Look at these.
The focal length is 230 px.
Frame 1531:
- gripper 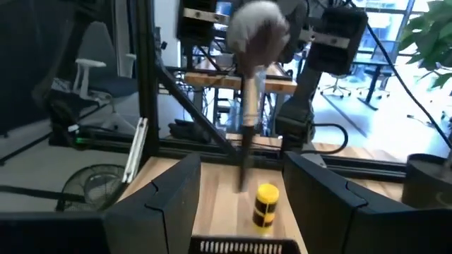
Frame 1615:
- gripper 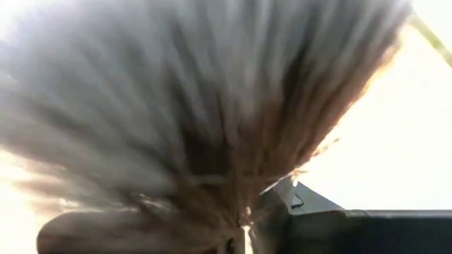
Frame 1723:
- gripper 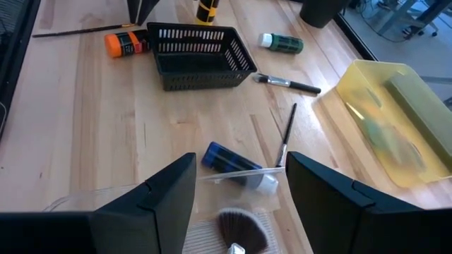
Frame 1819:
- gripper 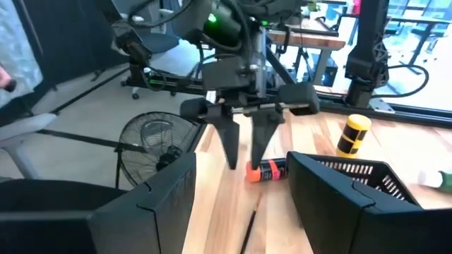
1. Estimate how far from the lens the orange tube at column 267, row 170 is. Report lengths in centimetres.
36.1 cm
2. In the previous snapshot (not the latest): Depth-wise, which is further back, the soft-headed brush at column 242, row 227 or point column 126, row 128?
Point column 126, row 128
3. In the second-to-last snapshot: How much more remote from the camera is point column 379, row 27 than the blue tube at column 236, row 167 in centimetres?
283.8 cm
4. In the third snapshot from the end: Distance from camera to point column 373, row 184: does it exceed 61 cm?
No
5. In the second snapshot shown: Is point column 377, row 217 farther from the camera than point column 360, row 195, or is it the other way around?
Point column 360, row 195
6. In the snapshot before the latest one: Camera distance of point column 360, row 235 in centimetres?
6.3 cm
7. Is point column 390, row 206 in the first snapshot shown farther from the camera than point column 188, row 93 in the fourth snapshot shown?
No
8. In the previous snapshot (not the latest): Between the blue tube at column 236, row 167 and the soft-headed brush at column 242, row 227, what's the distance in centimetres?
6.9 cm
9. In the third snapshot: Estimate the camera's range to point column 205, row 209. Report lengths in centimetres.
27.6 cm
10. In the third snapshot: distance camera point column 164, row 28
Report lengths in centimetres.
36.2 cm
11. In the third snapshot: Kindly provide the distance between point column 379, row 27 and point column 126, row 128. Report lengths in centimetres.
385.4 cm
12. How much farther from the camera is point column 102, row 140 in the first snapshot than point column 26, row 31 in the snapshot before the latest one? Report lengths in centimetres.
28.3 cm
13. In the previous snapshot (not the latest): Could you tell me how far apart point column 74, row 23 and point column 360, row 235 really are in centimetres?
47.0 cm
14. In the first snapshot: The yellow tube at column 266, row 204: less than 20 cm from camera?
No
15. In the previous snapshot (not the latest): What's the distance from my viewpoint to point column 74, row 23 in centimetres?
37.8 cm
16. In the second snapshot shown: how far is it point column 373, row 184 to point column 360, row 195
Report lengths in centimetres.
2.6 cm
